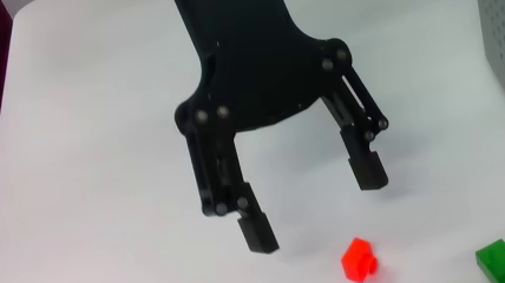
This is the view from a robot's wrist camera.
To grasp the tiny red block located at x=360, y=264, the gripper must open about 0.7 inches.
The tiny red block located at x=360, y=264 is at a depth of 14.3 inches.
